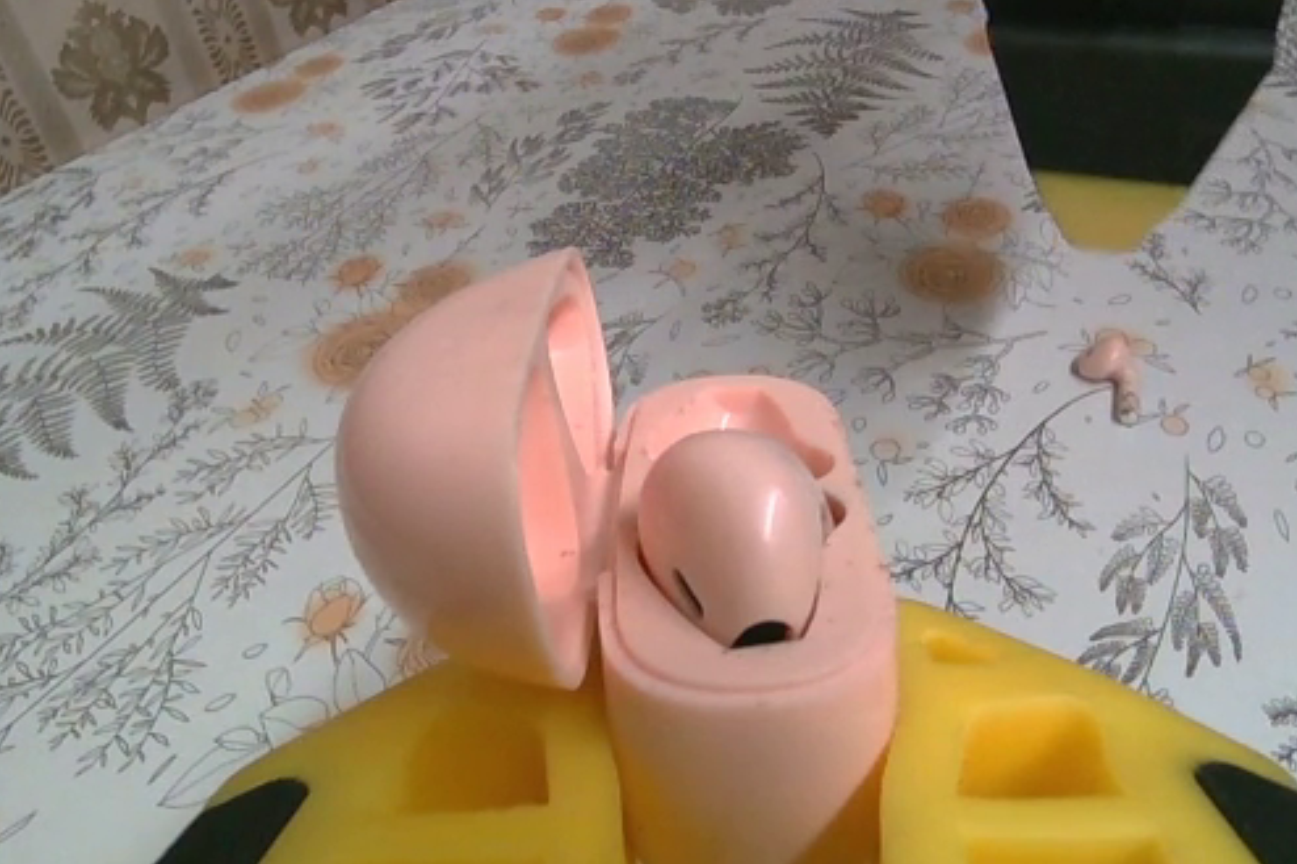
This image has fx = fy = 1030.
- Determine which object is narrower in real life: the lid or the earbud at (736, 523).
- The earbud
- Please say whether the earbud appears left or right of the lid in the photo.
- Right
